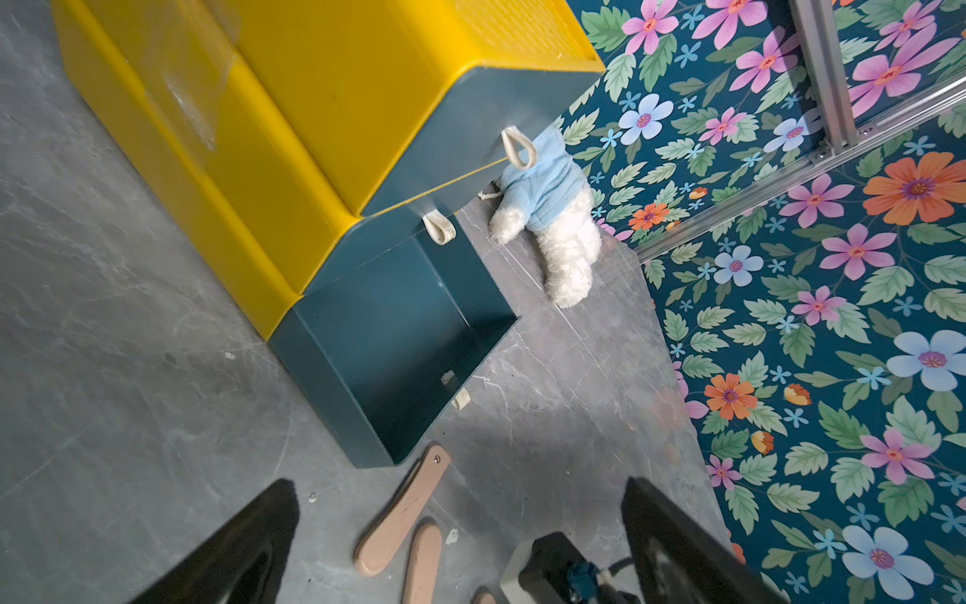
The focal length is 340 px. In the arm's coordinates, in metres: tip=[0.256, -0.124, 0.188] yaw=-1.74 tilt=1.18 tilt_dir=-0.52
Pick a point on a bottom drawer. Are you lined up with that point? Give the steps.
Bottom drawer: at (410, 319)
Where the gripper would land if it went straight down: (284, 521)
Error right in the image ≈ 0.068 m
Error up in the image ≈ 0.159 m
Image right, in the arm's axes = (cos(yaw), sin(yaw)) = (cos(-1.74), sin(-1.74)) = (-0.168, -0.986)
Image up, in the arm's axes = (-sin(yaw), cos(yaw)) = (0.986, -0.168)
Move = error right * image right + error up * image up = 0.068 * (-0.168, -0.986) + 0.159 * (0.986, -0.168) = (0.145, -0.094) m
New position = tip + move = (0.256, -0.124) + (0.145, -0.094) = (0.401, -0.218) m
Length of the move = sqrt(0.145^2 + (-0.094)^2) = 0.173 m
Lined up (within 0.02 m)? 0.173 >= 0.02, so no
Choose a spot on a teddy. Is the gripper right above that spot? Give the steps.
Teddy: at (548, 198)
Where the gripper would land if it went straight down: (284, 521)
Error right in the image ≈ 0.218 m
Error up in the image ≈ 0.362 m
Image right, in the arm's axes = (cos(yaw), sin(yaw)) = (cos(-1.74), sin(-1.74)) = (-0.168, -0.986)
Image up, in the arm's axes = (-sin(yaw), cos(yaw)) = (0.986, -0.168)
Move = error right * image right + error up * image up = 0.218 * (-0.168, -0.986) + 0.362 * (0.986, -0.168) = (0.320, -0.276) m
New position = tip + move = (0.256, -0.124) + (0.320, -0.276) = (0.576, -0.400) m
Length of the move = sqrt(0.320^2 + (-0.276)^2) = 0.423 m
Lined up (within 0.02 m)? 0.423 >= 0.02, so no
